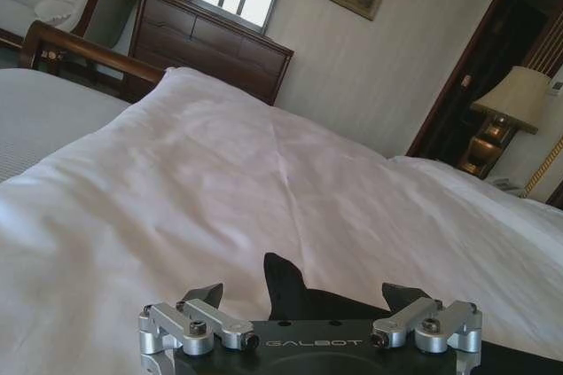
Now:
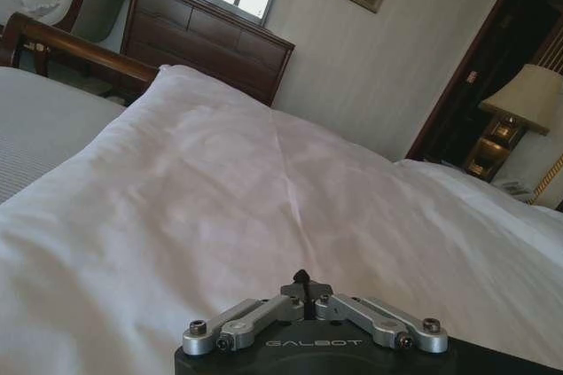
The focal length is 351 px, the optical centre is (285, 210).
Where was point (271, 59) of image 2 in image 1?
[271, 65]
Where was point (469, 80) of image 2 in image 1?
[463, 84]
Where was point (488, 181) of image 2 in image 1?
[480, 178]
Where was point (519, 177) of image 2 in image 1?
[511, 174]
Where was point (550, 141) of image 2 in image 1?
[539, 139]
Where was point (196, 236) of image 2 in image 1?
[200, 184]
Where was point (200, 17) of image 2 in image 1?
[204, 26]
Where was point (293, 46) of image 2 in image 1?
[292, 52]
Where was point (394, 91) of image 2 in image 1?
[391, 95]
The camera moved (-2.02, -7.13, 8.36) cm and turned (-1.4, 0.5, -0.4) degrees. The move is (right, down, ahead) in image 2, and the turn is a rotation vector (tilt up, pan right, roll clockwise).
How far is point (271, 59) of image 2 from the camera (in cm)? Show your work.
In image 1: (271, 65)
Lens distortion: small
With the camera's turn undone = (271, 65) rotated by (1.4, -0.5, 0.4) degrees = (269, 55)
Shift in y = 55 - 59 = -4 px, too small to triangulate
Depth ≈ 261.6 cm
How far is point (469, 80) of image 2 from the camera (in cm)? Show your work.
In image 1: (463, 84)
Lens distortion: small
With the camera's turn undone = (463, 84) rotated by (1.4, -0.5, 0.4) degrees = (462, 76)
Shift in x = 462 - 469 = -7 px, too small to triangulate
Depth ≈ 317.8 cm
